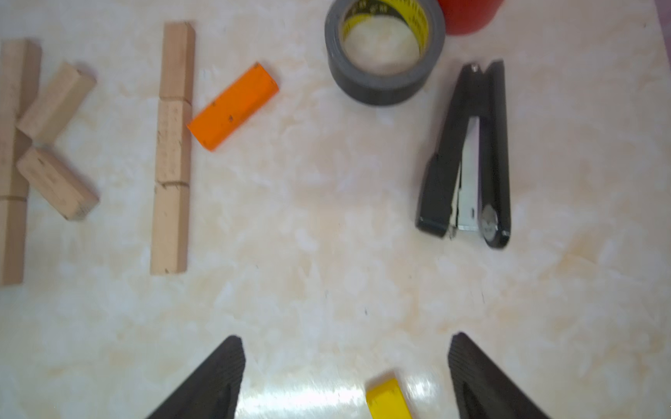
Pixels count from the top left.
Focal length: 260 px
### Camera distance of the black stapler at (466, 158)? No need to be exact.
roughly 22 centimeters

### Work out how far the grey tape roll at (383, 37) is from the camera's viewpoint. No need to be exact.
roughly 26 centimeters

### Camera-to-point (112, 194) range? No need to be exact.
roughly 26 centimeters

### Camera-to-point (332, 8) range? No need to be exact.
roughly 23 centimeters

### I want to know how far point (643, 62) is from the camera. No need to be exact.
roughly 24 centimeters

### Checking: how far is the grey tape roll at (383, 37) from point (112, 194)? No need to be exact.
roughly 31 centimeters

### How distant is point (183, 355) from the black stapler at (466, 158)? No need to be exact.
roughly 30 centimeters

